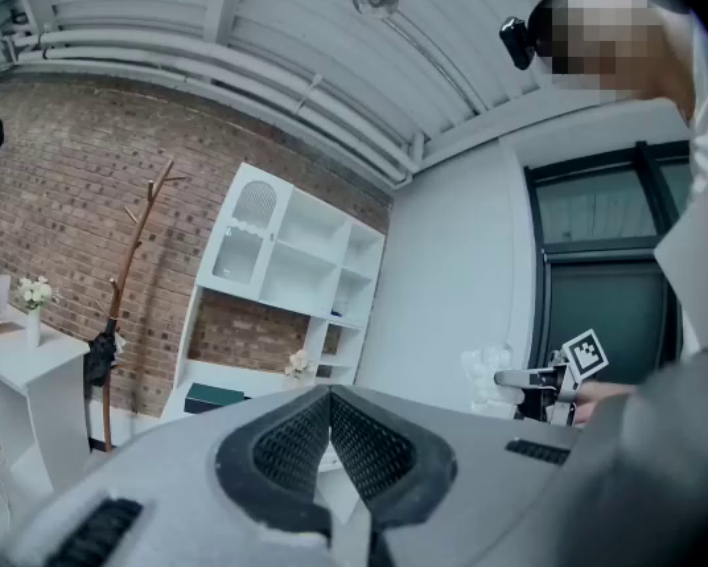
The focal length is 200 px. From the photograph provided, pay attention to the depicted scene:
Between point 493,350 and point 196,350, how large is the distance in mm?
1341

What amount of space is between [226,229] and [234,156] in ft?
2.273

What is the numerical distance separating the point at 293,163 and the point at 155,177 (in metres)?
0.948

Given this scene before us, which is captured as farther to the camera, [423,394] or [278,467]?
[423,394]

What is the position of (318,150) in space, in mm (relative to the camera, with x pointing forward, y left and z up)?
(1456, 260, 1100)

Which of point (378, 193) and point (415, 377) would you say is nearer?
point (415, 377)

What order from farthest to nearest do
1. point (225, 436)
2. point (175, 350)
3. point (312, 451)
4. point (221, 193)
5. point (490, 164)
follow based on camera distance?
1. point (490, 164)
2. point (221, 193)
3. point (175, 350)
4. point (312, 451)
5. point (225, 436)

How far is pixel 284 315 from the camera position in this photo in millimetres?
1260

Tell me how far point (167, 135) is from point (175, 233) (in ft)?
2.264

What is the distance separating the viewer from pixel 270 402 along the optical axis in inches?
3.26

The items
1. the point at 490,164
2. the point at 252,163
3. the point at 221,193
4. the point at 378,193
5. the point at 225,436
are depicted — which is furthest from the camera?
the point at 378,193

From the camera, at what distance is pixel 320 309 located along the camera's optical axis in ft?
3.825

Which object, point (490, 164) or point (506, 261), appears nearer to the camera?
point (506, 261)

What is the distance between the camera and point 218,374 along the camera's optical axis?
0.921 meters

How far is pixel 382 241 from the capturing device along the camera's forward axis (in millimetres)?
1391

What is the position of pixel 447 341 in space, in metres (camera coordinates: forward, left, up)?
(1.179, -0.583, -0.354)

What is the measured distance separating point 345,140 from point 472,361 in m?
1.526

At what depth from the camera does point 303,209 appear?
1.182 meters

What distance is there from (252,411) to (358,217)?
1721 mm

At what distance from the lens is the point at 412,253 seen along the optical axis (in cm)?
159.4

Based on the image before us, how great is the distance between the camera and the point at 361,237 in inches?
55.55

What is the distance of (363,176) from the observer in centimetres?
173.3

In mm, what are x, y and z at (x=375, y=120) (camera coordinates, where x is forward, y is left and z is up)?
(1459, -223, 1385)
